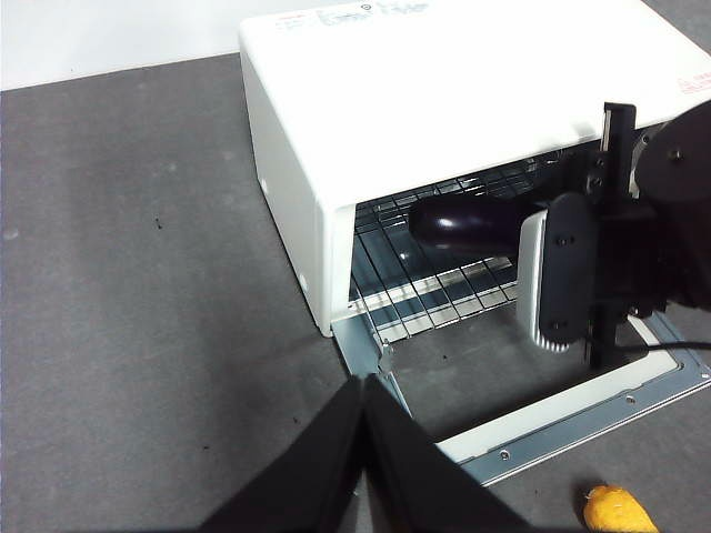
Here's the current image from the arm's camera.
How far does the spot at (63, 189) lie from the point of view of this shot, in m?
0.561
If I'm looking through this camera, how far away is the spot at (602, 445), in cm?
43.7
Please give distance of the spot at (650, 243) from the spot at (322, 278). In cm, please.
20.9
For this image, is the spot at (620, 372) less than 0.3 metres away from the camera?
no
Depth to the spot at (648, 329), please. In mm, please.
508
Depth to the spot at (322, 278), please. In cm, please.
36.9
